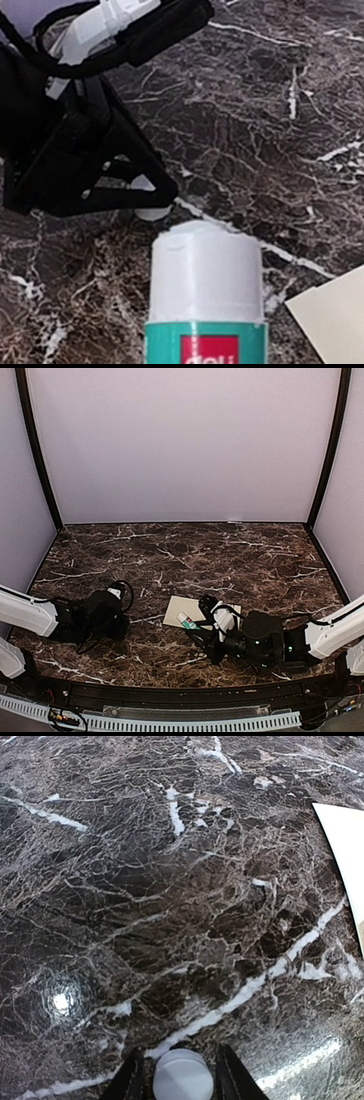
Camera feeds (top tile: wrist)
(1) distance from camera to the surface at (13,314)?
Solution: 277 mm
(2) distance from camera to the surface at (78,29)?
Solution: 236 mm
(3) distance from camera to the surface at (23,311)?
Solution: 278 mm
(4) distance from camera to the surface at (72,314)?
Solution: 273 mm
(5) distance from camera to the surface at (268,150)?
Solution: 358 mm
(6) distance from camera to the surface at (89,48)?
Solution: 235 mm
